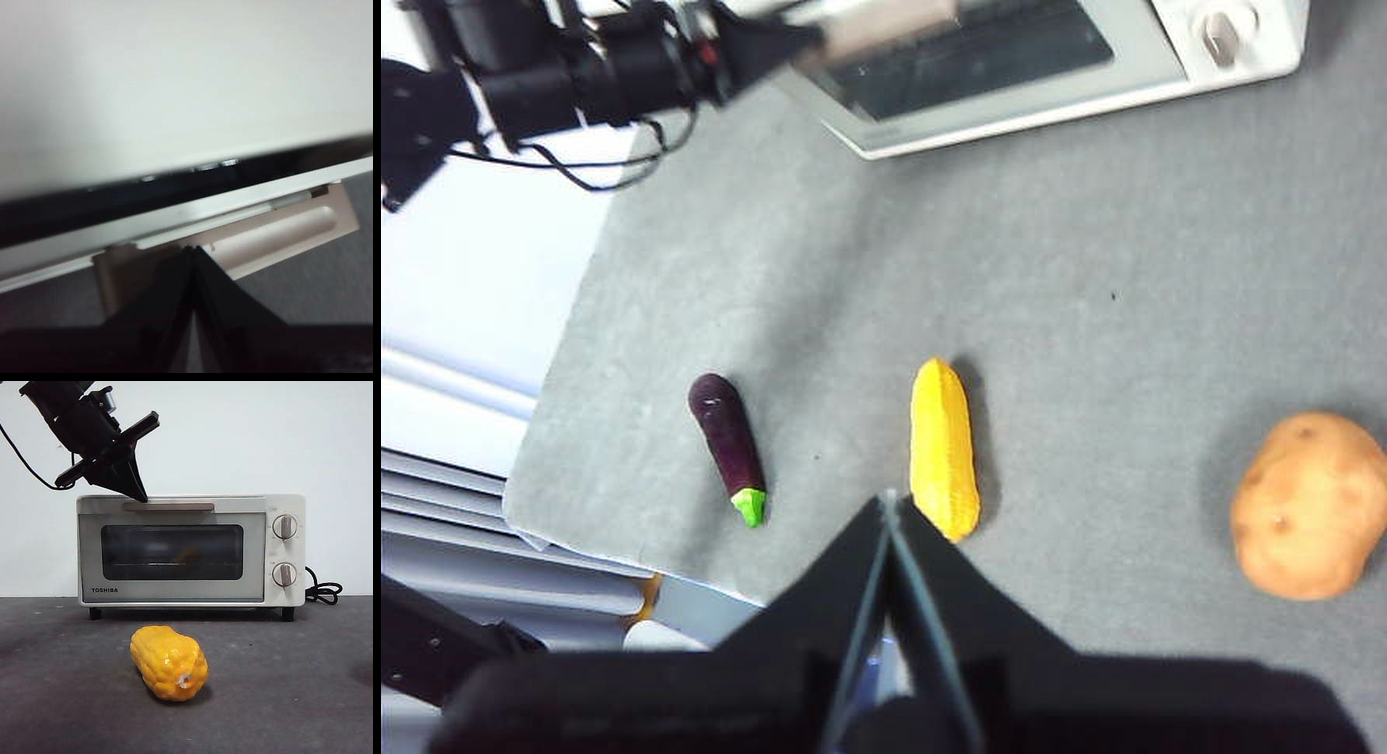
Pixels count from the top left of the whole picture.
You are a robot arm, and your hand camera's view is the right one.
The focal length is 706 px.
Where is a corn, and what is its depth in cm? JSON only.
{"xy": [945, 448], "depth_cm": 48.4}
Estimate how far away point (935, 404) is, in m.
0.50
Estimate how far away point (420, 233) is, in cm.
135.9
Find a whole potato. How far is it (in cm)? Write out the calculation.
Location: (1309, 507)
Edge pixels: (1266, 591), (1358, 426)
Size in pixels = sqrt((1358 - 1266)^2 + (591 - 426)^2) = 189 px
Physical size ≈ 9.2 cm
Depth = focal length * physical size / size in pixels = 706 * 9.2 / 189 = 34.4 cm
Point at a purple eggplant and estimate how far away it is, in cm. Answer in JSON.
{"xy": [729, 444], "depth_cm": 63.3}
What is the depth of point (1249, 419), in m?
0.41
